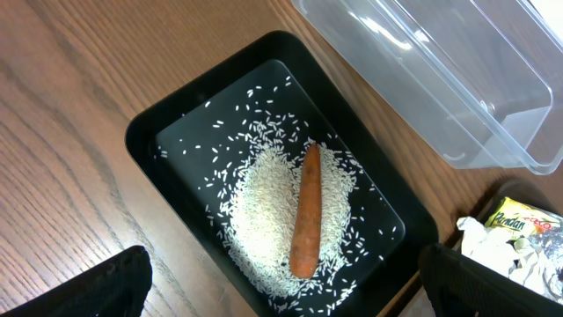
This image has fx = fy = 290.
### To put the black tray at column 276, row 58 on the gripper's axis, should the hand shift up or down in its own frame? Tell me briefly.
Go up.

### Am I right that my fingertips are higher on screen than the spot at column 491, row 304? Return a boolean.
True.

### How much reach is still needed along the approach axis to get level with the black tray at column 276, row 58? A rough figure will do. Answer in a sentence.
The forward offset of the black tray at column 276, row 58 from the gripper's fingertips along the gripper's pointing direction is 25 cm.

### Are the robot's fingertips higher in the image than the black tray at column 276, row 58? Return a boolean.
False.

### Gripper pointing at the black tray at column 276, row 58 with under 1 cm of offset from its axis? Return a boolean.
false

